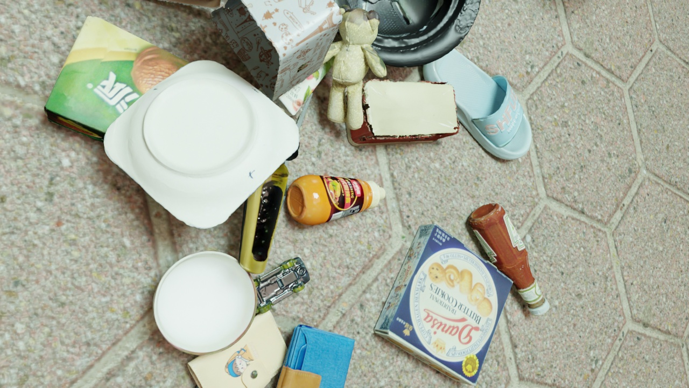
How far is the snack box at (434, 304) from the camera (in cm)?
75.0
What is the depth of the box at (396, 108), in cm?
73.0
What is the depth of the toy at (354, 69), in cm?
64.1
